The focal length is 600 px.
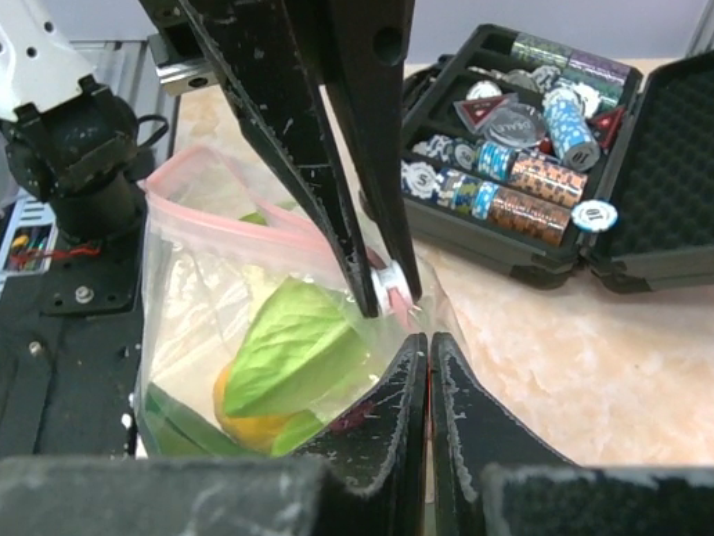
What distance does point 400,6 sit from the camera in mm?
132

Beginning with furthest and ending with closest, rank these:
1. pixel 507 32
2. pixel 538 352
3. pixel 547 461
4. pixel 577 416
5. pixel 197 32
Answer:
pixel 507 32 → pixel 538 352 → pixel 577 416 → pixel 197 32 → pixel 547 461

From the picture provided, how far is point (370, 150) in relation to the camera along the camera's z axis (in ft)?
0.504

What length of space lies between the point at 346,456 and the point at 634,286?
45.2cm

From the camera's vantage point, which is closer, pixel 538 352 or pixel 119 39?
pixel 538 352

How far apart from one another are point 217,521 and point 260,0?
115 mm

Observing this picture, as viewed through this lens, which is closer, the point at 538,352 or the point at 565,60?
the point at 538,352

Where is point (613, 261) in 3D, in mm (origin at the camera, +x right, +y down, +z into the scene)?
(208, -6, 460)

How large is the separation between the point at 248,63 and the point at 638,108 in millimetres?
590

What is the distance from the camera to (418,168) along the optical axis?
55.6cm

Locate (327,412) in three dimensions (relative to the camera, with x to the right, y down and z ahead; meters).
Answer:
(-0.009, 0.047, 0.199)

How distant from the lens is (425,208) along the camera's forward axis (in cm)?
53.2

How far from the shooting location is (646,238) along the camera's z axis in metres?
0.484

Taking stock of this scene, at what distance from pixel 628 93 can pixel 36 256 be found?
610 mm

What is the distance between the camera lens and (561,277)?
509mm

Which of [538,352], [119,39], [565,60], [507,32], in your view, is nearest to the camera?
[538,352]

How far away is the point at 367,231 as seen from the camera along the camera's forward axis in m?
0.182

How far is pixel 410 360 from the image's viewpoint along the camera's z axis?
12.2 centimetres

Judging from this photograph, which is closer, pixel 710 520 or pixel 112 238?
pixel 710 520

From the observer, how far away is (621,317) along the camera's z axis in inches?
20.15

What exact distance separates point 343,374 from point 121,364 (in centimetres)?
35.3

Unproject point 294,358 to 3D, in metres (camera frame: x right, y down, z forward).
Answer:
(-0.019, 0.029, 0.197)

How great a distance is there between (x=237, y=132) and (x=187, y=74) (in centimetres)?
50.3
